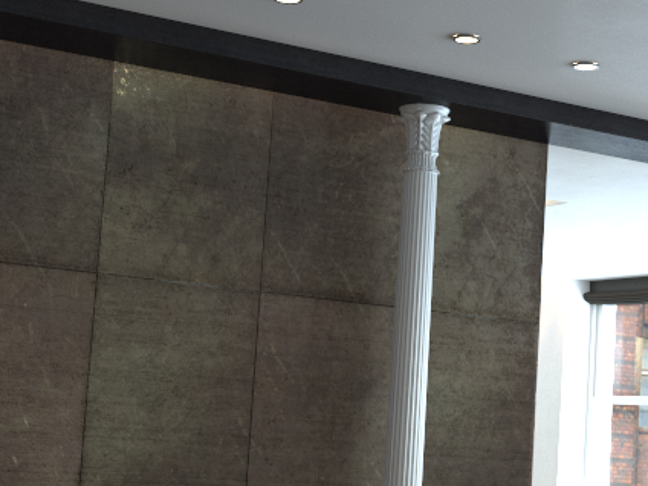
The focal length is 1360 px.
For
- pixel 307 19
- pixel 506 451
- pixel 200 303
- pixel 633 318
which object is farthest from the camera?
pixel 633 318

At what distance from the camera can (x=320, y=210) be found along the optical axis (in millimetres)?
6131

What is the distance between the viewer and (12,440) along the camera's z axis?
211 inches

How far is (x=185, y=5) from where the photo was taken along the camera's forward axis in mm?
5168

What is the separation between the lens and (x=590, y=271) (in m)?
12.8

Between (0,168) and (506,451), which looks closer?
(0,168)

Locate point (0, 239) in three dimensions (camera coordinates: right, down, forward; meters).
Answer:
(-1.29, -0.01, 5.41)

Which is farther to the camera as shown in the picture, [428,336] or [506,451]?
[506,451]

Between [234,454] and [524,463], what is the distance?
5.11ft

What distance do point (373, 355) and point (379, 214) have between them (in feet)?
2.13

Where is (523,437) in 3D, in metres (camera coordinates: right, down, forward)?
(0.97, 0.95, 6.58)

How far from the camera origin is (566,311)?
44.0ft

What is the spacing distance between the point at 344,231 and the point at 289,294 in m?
0.41

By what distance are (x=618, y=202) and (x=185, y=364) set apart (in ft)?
13.5

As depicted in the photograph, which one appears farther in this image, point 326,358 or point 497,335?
point 497,335

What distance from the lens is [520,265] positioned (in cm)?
665

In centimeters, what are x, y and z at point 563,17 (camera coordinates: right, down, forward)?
(88, -83, 502)

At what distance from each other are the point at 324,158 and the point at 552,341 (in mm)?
7832

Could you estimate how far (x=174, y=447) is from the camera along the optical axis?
18.7ft

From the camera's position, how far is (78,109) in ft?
18.4

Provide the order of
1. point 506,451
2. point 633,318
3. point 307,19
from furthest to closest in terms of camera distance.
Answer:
1. point 633,318
2. point 506,451
3. point 307,19

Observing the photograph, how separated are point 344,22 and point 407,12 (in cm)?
29

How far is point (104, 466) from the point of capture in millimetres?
5540
